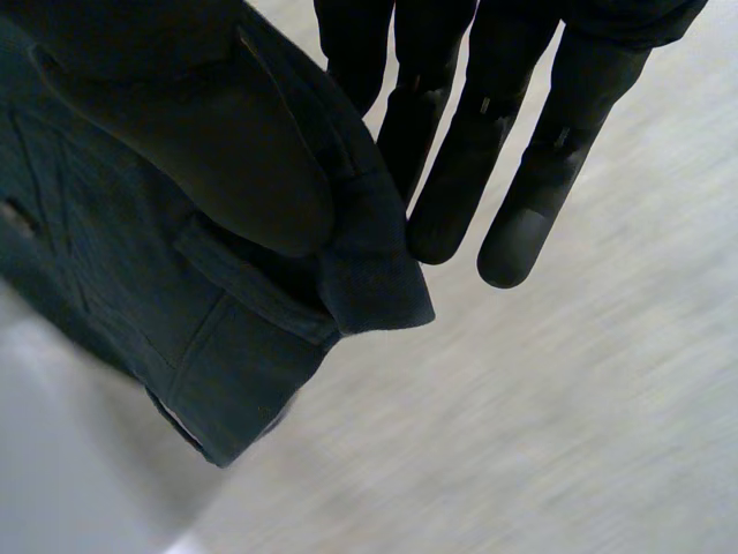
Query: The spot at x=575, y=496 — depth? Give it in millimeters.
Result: It's roughly 484 mm from the lens.
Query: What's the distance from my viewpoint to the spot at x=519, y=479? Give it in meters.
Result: Estimated at 0.488 m.
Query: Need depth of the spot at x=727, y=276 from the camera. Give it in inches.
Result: Looks like 20.8 in.
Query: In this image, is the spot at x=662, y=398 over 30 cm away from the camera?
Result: Yes.
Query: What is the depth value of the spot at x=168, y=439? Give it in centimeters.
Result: Approximately 49.9 cm.
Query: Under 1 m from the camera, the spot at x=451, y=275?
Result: Yes.
